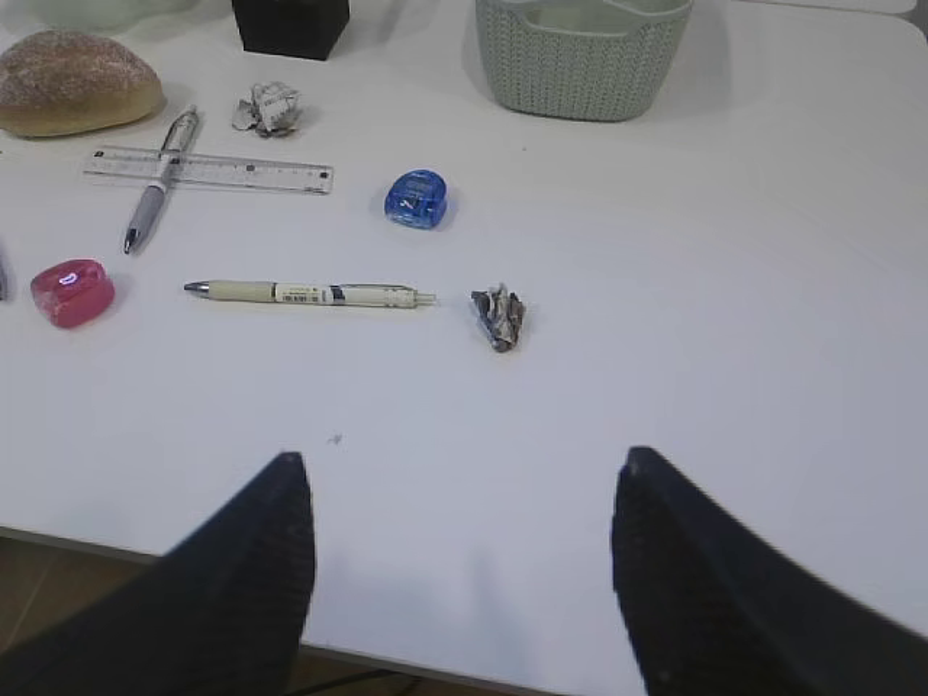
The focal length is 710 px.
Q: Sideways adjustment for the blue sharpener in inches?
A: 0.9 in to the left.
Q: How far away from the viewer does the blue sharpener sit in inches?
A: 17.9 in.
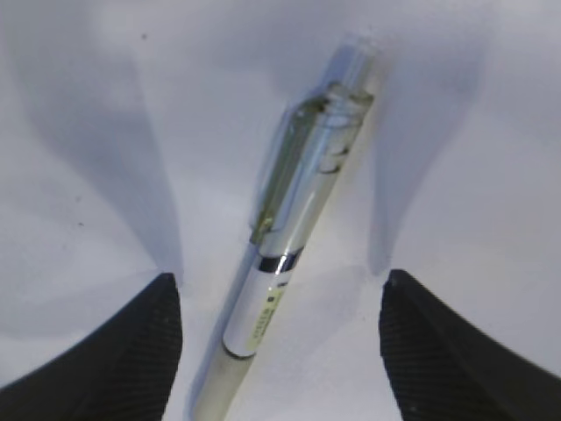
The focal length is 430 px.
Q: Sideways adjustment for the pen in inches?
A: 0.4 in to the right.
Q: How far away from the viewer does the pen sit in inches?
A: 3.9 in.
